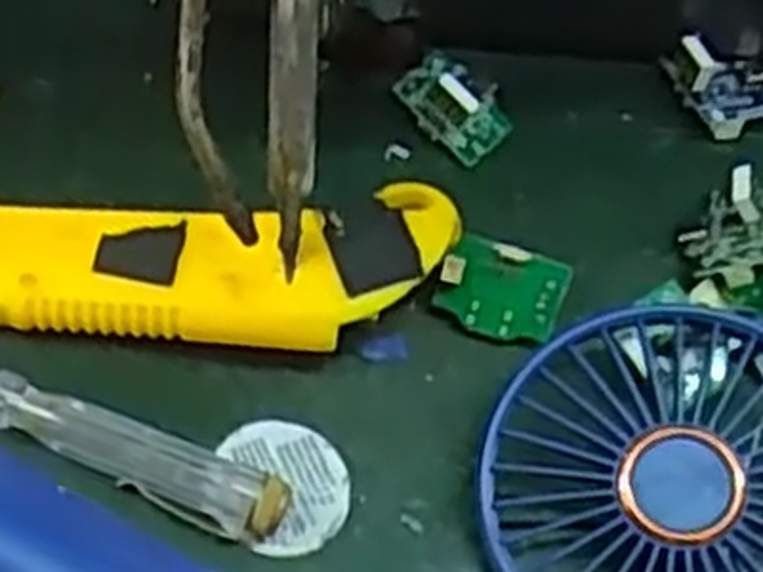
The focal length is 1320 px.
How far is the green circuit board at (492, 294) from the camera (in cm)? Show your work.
Endpoints: (438, 272), (560, 312)
Real size ~ 3.2 cm
Apparent size = sqrt((560 - 438)**2 + (312 - 272)**2) = 128 px
Distance = focal length * real size / apparent size = 1320 * 3.2 / 128 = 33.0 cm
